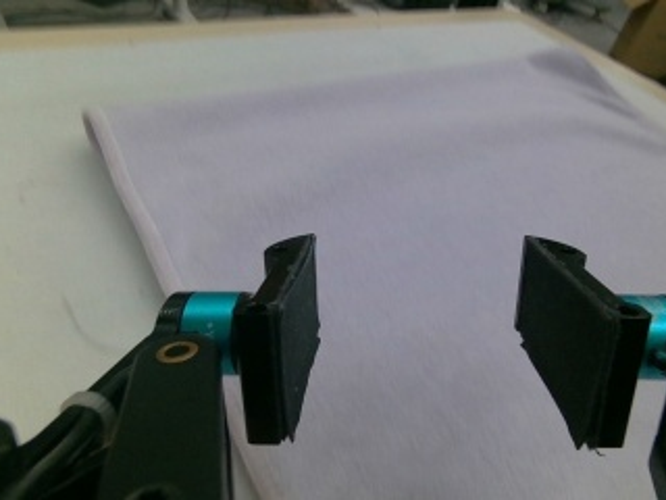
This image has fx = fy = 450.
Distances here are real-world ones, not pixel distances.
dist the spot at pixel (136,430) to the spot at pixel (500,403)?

13.6cm

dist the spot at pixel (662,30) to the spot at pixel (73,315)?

284.0cm

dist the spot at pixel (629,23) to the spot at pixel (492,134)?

270.4cm

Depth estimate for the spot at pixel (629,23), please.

225.3cm

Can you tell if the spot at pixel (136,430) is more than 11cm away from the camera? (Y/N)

N

